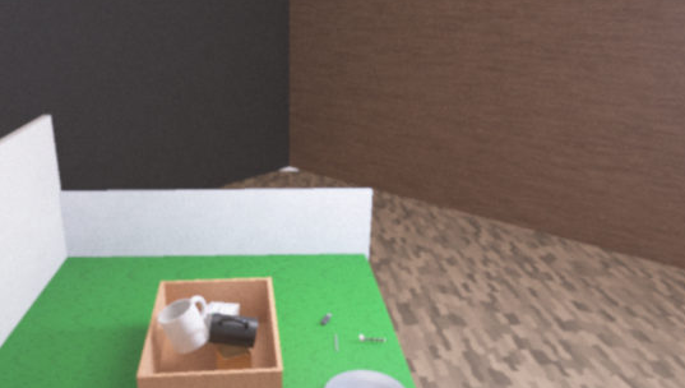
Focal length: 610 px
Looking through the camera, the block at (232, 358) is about 1.24 m away.
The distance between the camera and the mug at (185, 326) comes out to 1.19 m.
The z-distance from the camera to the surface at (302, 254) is 1.87 m.
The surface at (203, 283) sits 1.41 m from the camera.
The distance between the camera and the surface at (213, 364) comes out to 1.29 m.
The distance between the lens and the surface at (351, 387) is 1.23 m.
